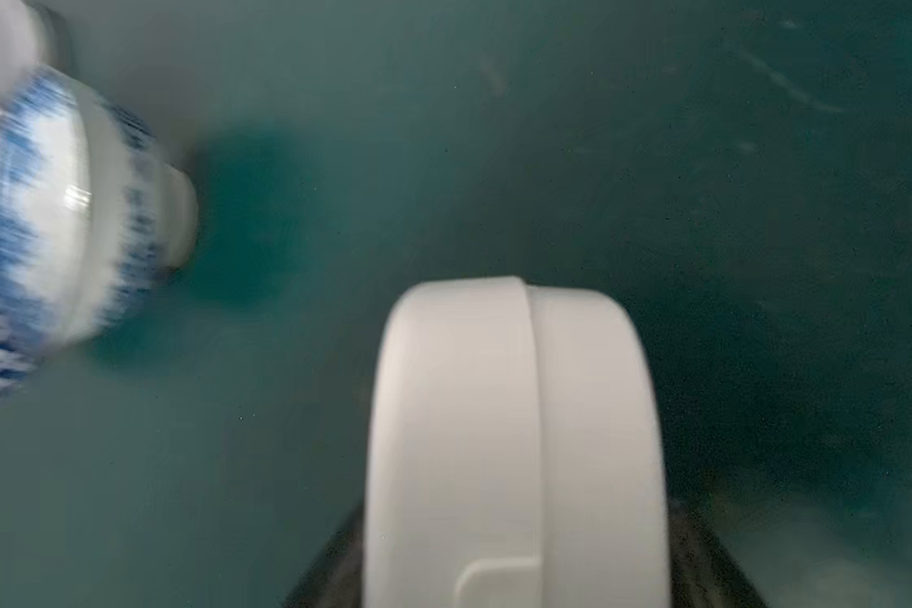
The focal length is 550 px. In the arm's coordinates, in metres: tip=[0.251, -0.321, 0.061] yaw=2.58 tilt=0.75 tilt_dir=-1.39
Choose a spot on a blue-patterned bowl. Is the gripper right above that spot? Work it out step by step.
Blue-patterned bowl: pixel (74, 224)
Spot straight below the gripper: (527, 535)
Error right in the picture ≈ -0.211 m
Error up in the picture ≈ 0.059 m
Picture right, in the arm's axes = (cos(yaw), sin(yaw)) = (cos(2.58), sin(2.58)) = (-0.846, 0.533)
Picture up, in the arm's axes = (-sin(yaw), cos(yaw)) = (-0.533, -0.846)
Move = error right × picture right + error up × picture up = -0.211 × (-0.846, 0.533) + 0.059 × (-0.533, -0.846) = (0.147, -0.162) m
Target = tip + move = (0.251, -0.321) + (0.147, -0.162) = (0.398, -0.483) m
Distance to move = √(0.147² + (-0.162)²) = 0.219 m
Lined up (within 0.02 m)? 0.219 ≥ 0.02, so no
